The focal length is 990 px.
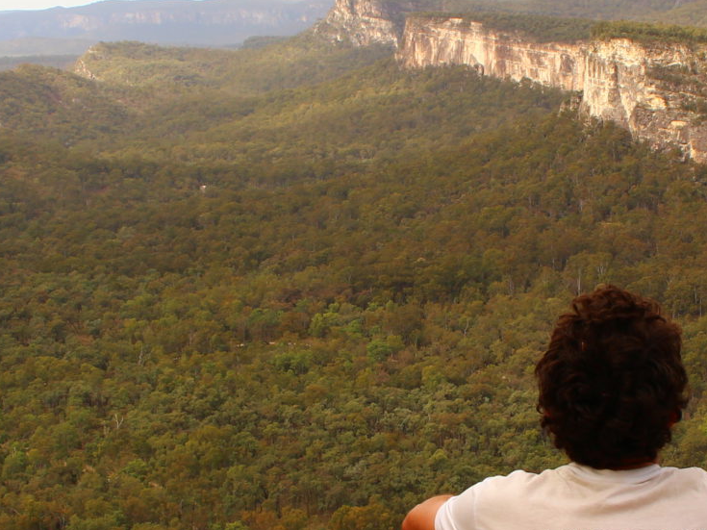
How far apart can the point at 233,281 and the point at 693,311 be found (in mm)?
23964

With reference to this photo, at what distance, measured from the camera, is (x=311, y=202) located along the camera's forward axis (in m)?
68.1

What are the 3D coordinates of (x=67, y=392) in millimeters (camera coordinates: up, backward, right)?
(-4851, -38425, -10646)

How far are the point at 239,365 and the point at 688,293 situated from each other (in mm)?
21697

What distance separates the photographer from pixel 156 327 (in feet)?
153

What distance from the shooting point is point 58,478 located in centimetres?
3122

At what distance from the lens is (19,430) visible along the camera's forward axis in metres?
35.2

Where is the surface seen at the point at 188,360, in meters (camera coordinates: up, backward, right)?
(-3.98, -41.91, -6.74)

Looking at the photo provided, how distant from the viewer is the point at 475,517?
2675 millimetres

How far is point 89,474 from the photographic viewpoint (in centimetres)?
3133

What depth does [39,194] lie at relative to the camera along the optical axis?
248 feet

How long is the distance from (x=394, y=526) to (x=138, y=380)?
51.3 feet

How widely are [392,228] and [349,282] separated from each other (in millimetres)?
9981

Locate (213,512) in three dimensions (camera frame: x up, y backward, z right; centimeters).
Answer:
(-728, -2948, -404)

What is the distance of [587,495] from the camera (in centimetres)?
252

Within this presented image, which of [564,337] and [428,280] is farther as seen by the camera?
[428,280]

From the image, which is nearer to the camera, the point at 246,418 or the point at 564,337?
the point at 564,337

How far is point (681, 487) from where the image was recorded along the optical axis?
2.51m

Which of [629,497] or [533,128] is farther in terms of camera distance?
[533,128]

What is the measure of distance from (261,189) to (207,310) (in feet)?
90.9

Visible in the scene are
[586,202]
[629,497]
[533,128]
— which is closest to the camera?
[629,497]

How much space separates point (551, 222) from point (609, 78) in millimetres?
16310

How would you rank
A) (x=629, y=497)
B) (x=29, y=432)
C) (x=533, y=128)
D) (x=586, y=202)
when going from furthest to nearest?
(x=533, y=128)
(x=586, y=202)
(x=29, y=432)
(x=629, y=497)
